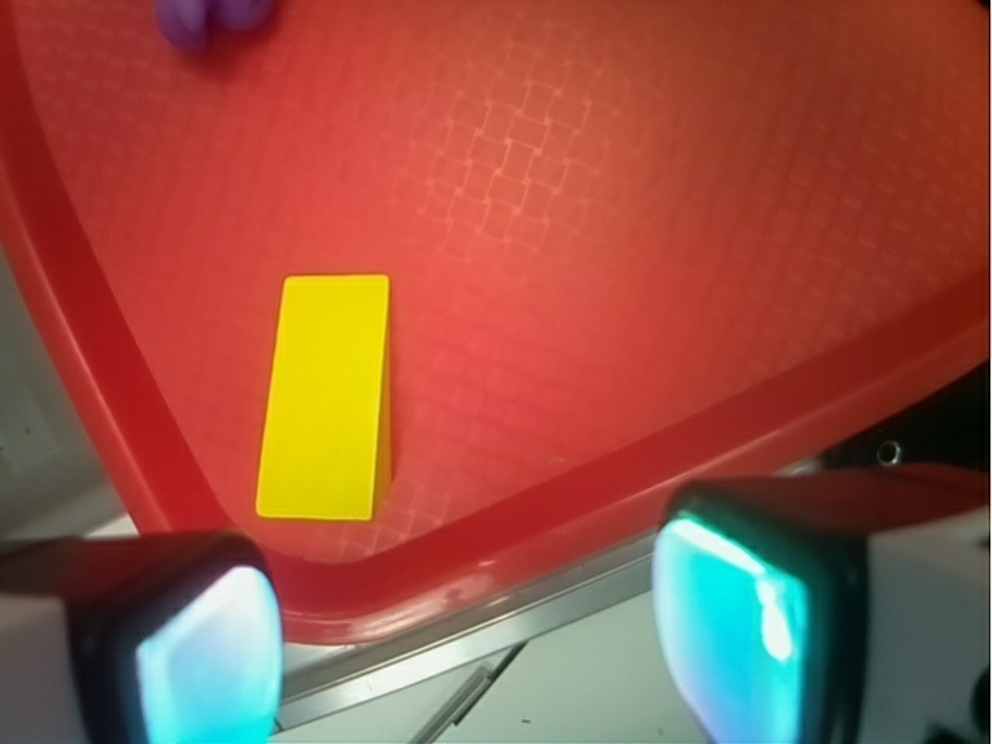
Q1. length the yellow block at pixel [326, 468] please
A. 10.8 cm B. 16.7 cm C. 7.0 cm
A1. C

